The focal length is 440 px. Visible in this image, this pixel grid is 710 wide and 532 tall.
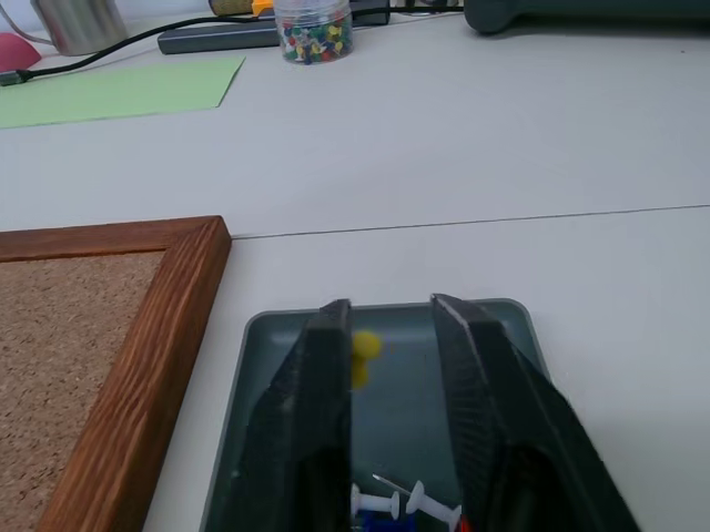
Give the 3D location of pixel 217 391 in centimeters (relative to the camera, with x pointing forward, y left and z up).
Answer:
(14.1, 4.2, -4.0)

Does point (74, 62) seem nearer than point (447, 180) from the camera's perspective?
No

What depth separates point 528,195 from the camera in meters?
0.203

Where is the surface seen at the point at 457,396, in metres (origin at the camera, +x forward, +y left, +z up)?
(0.076, -0.019, -0.022)

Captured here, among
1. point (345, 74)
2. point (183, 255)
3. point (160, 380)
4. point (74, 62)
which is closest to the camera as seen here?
point (160, 380)

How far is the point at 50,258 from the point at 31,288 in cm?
1.7

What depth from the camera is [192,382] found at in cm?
14.4

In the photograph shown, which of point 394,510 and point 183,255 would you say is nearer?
point 394,510

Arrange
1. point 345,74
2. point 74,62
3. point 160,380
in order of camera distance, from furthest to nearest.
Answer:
point 74,62 > point 345,74 > point 160,380

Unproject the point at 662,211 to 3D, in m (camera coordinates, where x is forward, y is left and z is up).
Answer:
(0.185, -0.134, 0.024)

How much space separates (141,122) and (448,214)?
22.8 cm

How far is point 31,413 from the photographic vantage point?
129mm

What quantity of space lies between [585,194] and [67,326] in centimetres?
22.0

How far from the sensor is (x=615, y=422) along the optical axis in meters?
0.119

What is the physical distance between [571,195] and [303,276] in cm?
12.8

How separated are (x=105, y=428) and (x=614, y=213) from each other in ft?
0.675

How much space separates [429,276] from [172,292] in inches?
3.77

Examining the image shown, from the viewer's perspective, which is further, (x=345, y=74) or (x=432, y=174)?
(x=345, y=74)

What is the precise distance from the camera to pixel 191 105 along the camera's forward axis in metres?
0.315

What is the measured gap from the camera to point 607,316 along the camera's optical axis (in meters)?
0.147

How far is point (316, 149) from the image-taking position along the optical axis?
25.1cm

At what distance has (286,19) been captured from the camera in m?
0.340

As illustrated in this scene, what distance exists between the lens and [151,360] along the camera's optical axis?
0.135m
